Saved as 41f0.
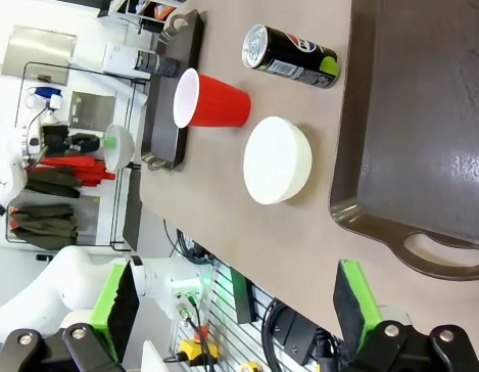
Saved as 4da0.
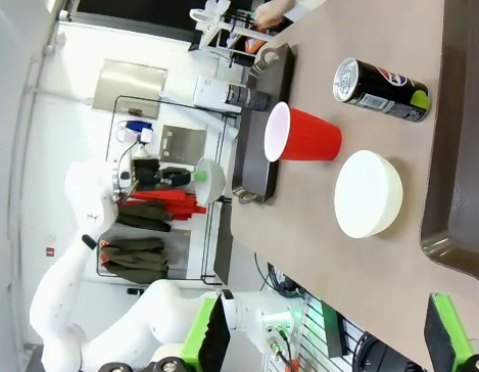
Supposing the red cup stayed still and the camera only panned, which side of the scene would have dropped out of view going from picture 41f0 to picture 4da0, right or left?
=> right
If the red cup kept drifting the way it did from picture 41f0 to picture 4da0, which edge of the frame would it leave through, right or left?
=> right
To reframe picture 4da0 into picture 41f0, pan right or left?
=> right
